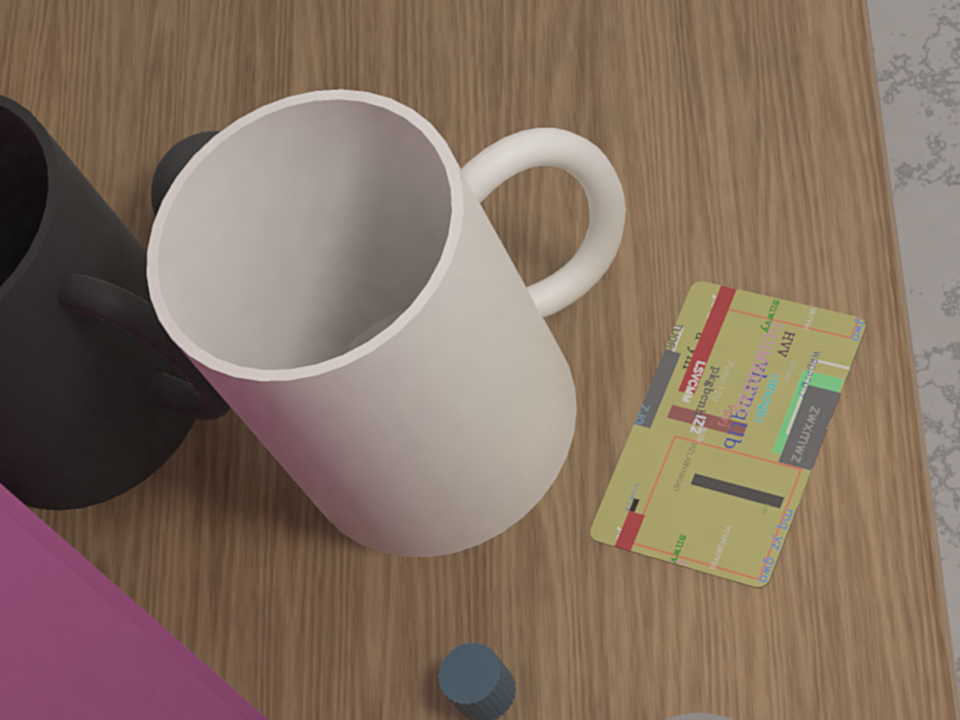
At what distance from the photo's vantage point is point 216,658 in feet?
2.108

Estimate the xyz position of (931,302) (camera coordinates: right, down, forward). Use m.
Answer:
(0.295, -0.038, 1.453)

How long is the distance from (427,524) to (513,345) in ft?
0.203

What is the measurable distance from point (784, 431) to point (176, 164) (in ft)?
0.670

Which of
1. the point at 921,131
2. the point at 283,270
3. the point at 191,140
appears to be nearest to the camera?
the point at 283,270

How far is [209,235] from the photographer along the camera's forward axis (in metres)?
0.598

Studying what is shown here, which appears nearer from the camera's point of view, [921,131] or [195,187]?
[195,187]

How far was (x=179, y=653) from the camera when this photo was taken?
484 mm

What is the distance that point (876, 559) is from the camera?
59.8 centimetres

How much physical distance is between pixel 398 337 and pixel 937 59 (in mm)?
1071

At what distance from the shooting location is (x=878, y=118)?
67.0 centimetres

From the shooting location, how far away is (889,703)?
1.899 feet

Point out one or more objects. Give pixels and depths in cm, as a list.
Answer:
- cap [477, 682]: 59.8 cm

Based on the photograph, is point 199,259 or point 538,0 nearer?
point 199,259

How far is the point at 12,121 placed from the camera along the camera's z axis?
24.80 inches

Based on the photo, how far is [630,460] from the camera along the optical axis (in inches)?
24.90

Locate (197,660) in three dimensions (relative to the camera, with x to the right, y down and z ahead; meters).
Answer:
(-0.062, 0.066, 0.491)

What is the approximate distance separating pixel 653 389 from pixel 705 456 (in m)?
0.027
